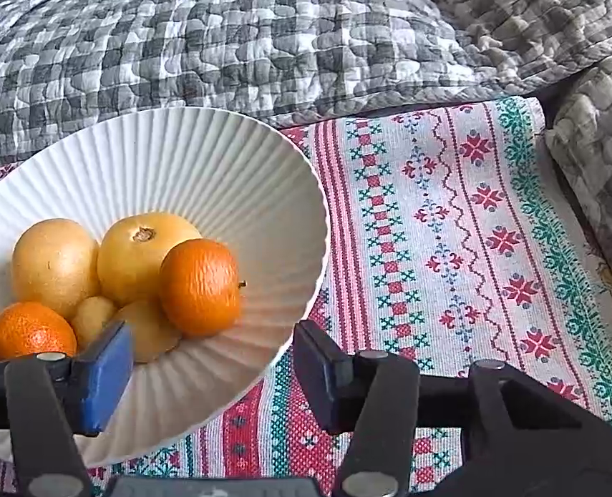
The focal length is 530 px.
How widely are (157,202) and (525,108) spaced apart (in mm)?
204

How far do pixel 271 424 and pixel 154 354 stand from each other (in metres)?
0.058

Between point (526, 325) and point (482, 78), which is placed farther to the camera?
point (482, 78)

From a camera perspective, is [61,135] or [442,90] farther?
[61,135]

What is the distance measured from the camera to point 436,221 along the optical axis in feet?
0.843

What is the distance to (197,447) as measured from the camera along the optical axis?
19.8 cm

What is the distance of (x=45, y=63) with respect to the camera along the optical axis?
1.134 ft

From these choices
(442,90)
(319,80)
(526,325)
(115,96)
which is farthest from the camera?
(115,96)

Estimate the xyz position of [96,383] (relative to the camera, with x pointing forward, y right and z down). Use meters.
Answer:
(0.102, -0.042, 0.029)

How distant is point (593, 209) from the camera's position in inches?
9.43

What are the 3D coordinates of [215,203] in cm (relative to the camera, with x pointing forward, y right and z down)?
(26.8, -4.6, -2.3)

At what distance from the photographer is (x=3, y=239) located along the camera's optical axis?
10.45 inches

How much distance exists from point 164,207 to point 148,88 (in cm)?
9.9

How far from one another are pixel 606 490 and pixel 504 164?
23.3 cm

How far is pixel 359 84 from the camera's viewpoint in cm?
29.4

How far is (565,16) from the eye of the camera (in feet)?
0.876

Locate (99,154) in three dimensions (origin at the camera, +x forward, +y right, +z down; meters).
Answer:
(0.293, -0.120, -0.055)

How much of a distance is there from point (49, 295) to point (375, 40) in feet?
0.754

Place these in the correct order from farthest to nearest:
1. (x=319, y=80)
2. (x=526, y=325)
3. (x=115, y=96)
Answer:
(x=115, y=96)
(x=319, y=80)
(x=526, y=325)

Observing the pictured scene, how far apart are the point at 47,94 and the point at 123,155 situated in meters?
0.107

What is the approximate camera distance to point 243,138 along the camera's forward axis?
27.2cm

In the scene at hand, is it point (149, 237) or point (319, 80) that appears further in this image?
point (319, 80)

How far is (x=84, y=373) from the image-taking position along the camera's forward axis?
102 mm
